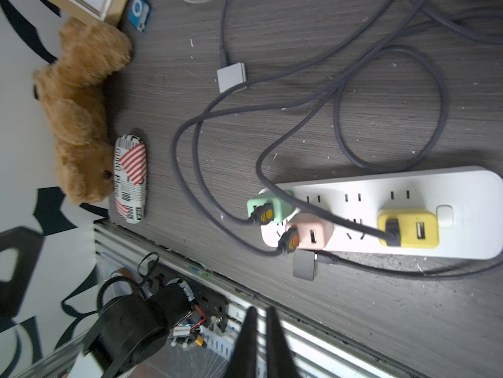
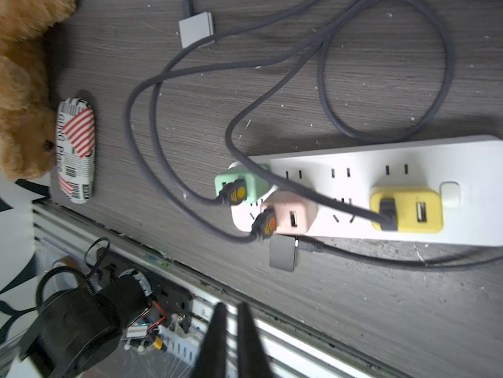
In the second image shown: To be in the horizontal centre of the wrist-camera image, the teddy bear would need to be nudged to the right.
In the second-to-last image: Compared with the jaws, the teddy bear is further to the left in the image.
